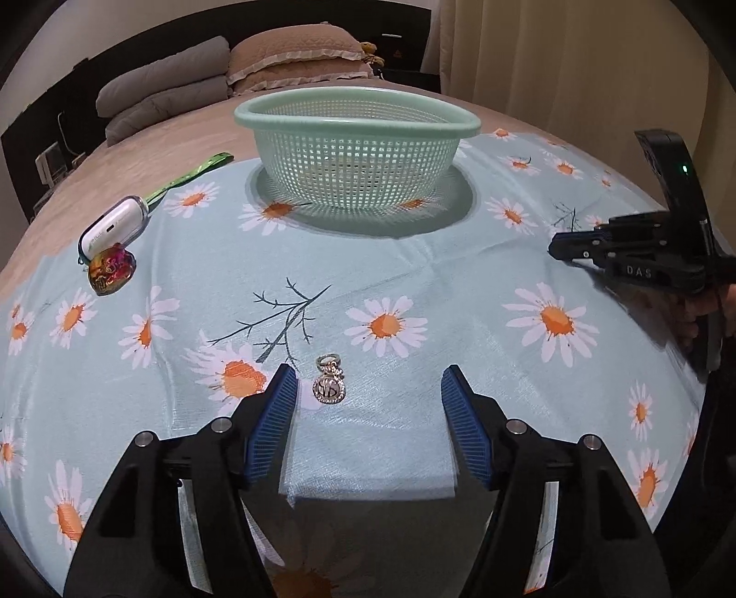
I need the actual distance from point <518, 110> to point <431, 160>, not the on-screen one. Report lengths in inches. Answer in JSON. Answer: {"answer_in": 55.4}
Looking at this photo, is point <576, 404> or point <431, 160> farther from where the picture was taken? Answer in JSON. Answer: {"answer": "point <431, 160>"}
Give the 3D distance separating point <576, 404> and point <227, 370>. Report lengths in inches. Answer in JSON. Answer: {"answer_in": 6.9}
Estimate the camera's range to point <306, 304>. Report lengths in inches. Answer in JSON. Answer: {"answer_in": 5.9}
Is point <227, 370> less than 6 inches away from where the picture was taken? Answer in JSON. Answer: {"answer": true}
depth from camera for point <405, 294>
Report lengths in inches. Answer in JSON. Answer: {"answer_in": 6.2}
Give me the difference in range between point <444, 76> and point <518, 110>, the first being farther. Report lengths in inches. Answer in JSON. Answer: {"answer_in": 9.0}
